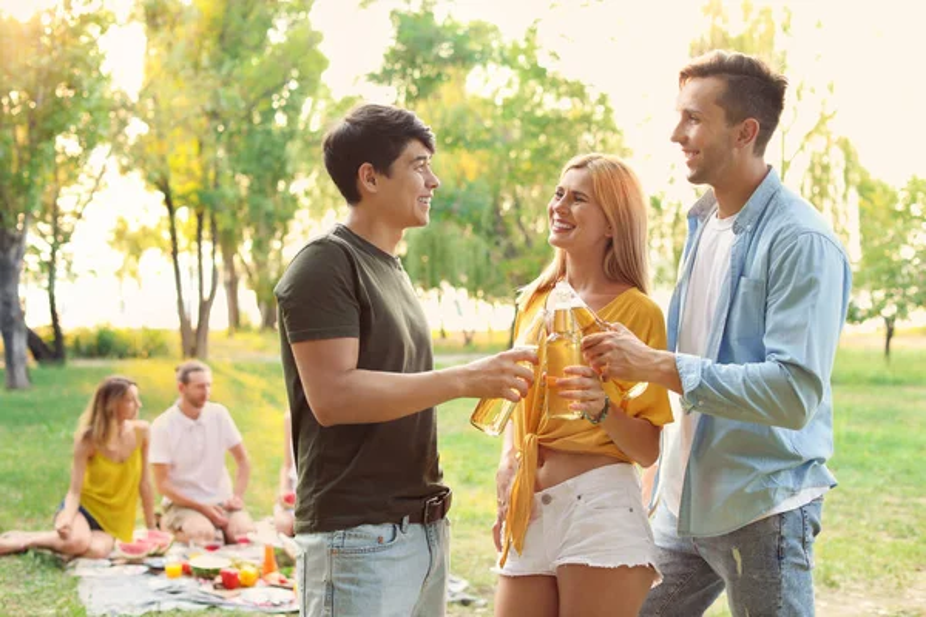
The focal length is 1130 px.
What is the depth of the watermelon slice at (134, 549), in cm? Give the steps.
Edges: (113, 553), (152, 548)
Physical span ~ 18.2 cm
Apparent span = sqrt((152 - 113)**2 + (553 - 548)**2) = 39 px
Distance = focal length * physical span / apparent span = 1130 * 18.2 / 39 = 527.3 cm
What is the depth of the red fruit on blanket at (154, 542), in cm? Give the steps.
Edges: (135, 540), (173, 540)
Physical span ~ 18.5 cm
Apparent span = 173 - 135 = 38 px
Distance = focal length * physical span / apparent span = 1130 * 18.5 / 38 = 550.1 cm
